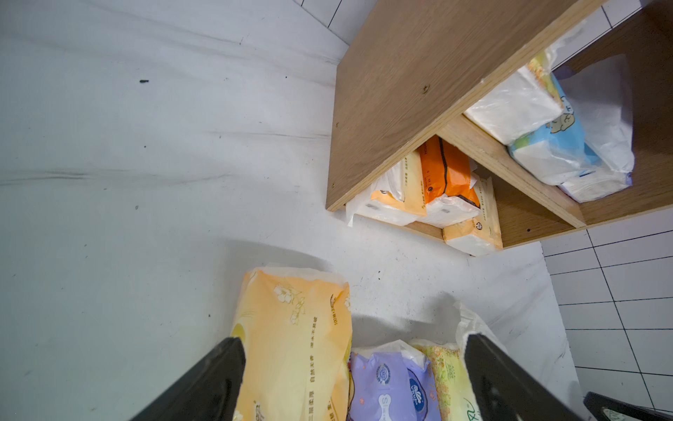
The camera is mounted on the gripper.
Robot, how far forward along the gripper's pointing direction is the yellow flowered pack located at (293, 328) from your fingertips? 63 mm from the fingertips.
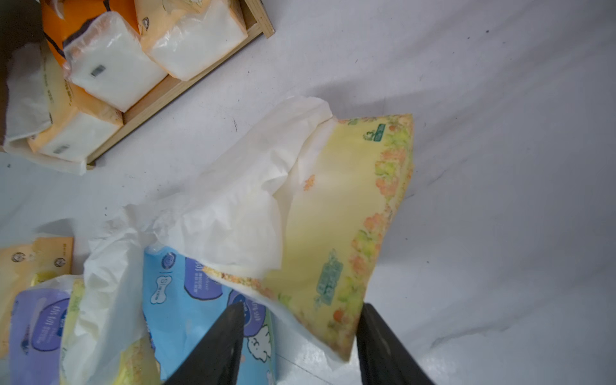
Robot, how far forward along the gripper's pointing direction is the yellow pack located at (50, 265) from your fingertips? 147 mm from the fingertips.
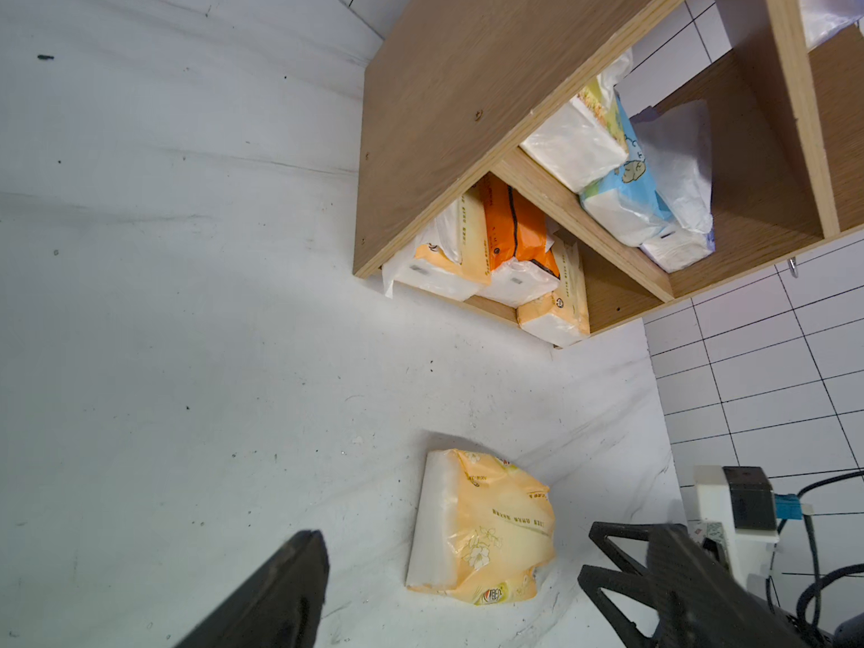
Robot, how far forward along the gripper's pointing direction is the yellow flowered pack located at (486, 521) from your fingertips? 134 mm from the fingertips.
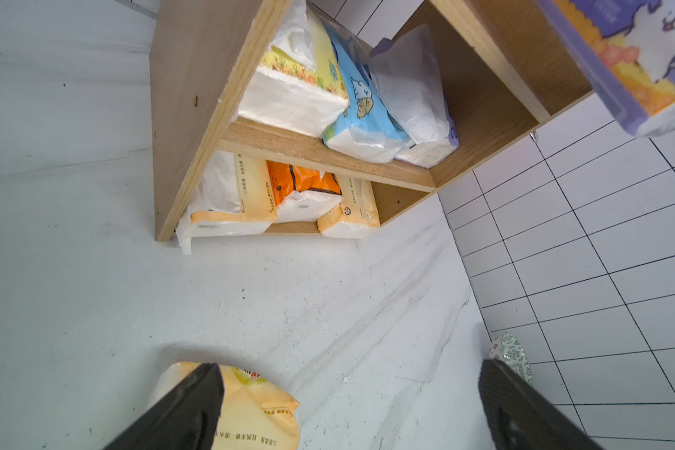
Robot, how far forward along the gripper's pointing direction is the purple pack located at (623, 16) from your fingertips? 108 mm from the fingertips.
